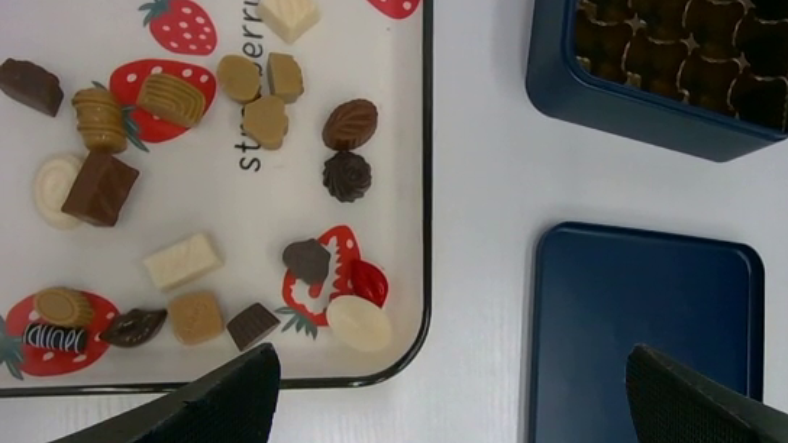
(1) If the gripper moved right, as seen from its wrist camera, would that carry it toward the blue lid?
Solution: Yes
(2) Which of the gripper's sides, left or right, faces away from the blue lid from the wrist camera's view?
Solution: Left
